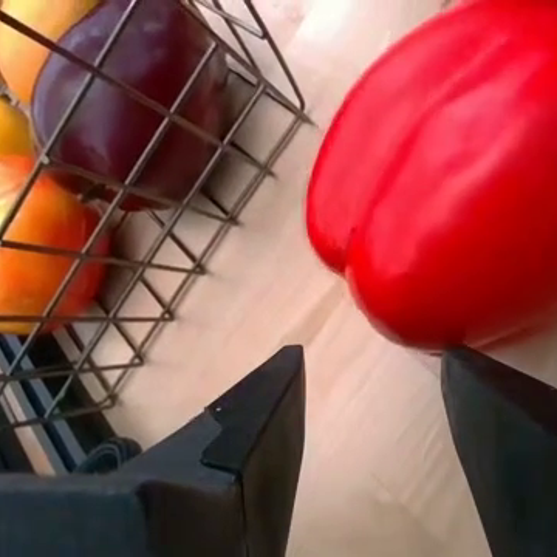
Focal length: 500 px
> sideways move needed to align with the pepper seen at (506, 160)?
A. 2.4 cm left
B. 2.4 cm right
B. 2.4 cm right
